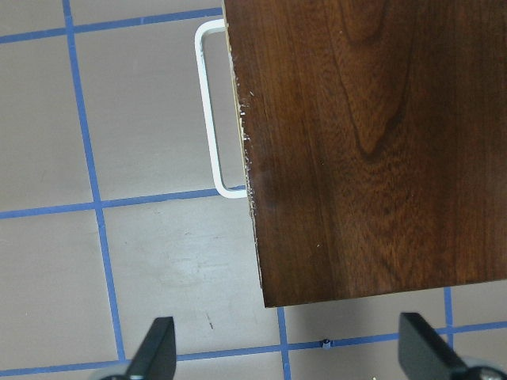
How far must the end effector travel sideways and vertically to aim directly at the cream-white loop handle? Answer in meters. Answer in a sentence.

The lateral and vertical move bringing the gripper in line with the cream-white loop handle is 0.049 m left and 0.189 m up.

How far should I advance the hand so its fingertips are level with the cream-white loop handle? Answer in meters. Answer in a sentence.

Depth-wise, along the approach, the cream-white loop handle lies in front of the fingers by 0.201 m.

